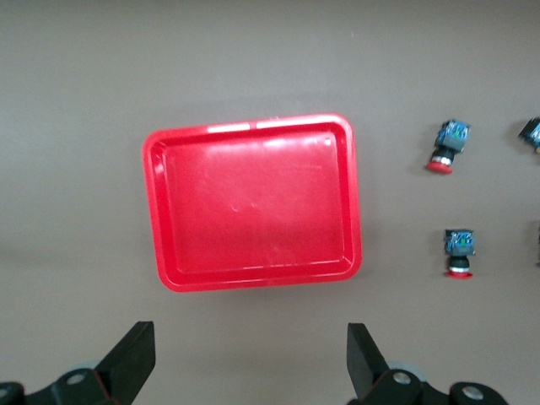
**How far would the fingers have to move in a straight line to touch the red tray at pixel x=254, y=200 in centimeters? Tell me briefly.**
38.2cm.

